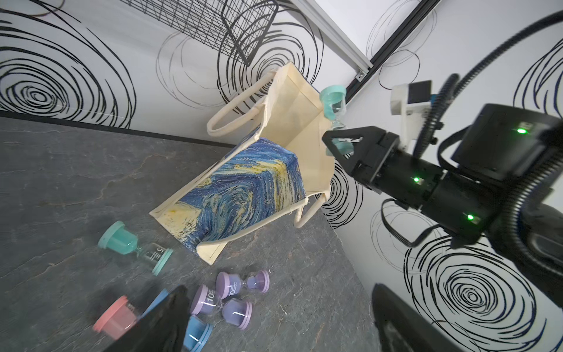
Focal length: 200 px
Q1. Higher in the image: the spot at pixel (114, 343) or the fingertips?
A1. the fingertips

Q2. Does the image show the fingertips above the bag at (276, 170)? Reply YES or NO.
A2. NO

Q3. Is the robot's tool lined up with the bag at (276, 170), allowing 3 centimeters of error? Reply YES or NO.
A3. NO

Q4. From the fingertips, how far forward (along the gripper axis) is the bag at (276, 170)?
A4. 217 millimeters

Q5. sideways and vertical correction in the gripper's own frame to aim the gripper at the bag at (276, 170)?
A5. left: 5 millimeters, then down: 41 millimeters

